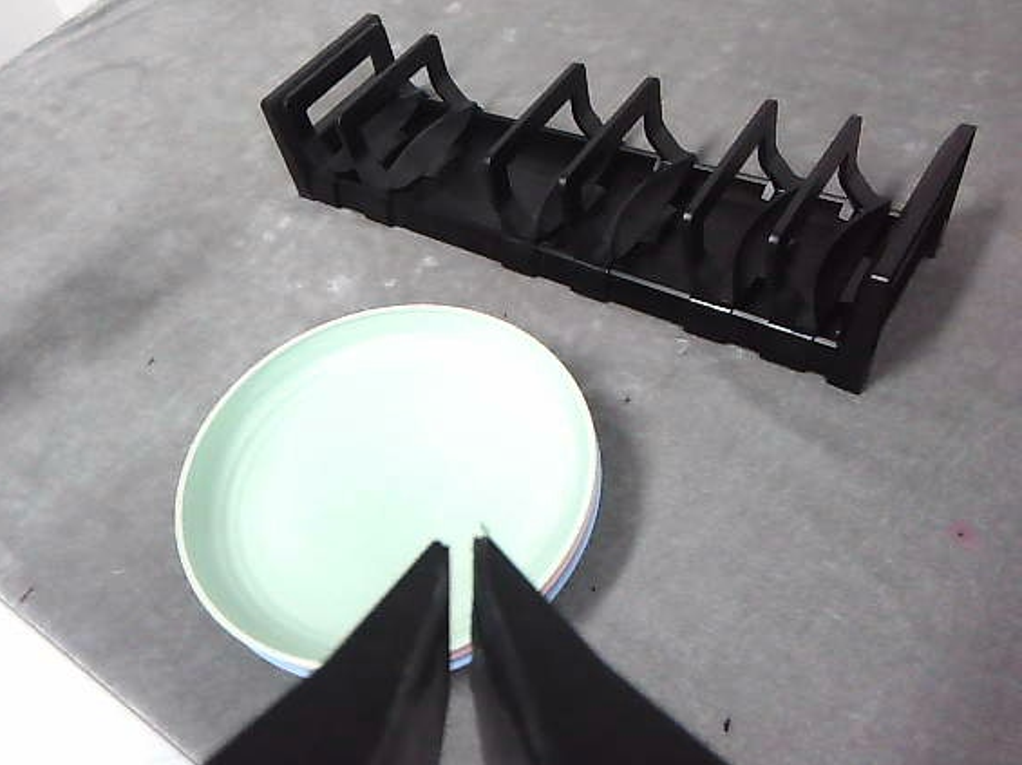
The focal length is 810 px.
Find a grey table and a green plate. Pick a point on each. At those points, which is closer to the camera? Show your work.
Grey table: at (805, 519), depth ≈ 36.8 cm
Green plate: at (389, 481), depth ≈ 41.8 cm
Compare the depths: 36.8 < 41.8
Closer: grey table
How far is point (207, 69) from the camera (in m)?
0.755
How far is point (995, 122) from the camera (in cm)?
50.4
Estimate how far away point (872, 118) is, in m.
0.528
